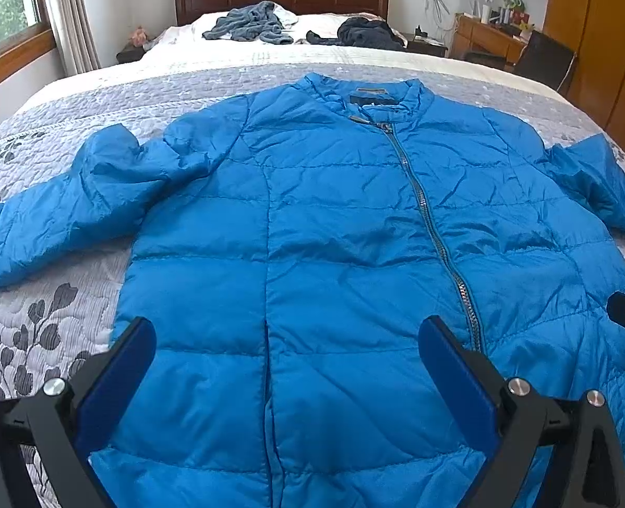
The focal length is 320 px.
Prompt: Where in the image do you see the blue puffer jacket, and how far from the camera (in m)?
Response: x=338, y=245, 0.22 meters

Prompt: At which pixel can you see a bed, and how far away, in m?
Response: x=25, y=349, 0.16 meters

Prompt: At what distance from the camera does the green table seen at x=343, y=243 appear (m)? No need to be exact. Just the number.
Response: Green table not found

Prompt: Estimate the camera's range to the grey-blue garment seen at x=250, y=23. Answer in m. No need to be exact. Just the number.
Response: 1.75

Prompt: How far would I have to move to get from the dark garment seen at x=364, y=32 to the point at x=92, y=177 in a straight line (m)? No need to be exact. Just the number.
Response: 0.80

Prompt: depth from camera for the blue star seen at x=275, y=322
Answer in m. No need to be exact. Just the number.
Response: Can't see any blue star

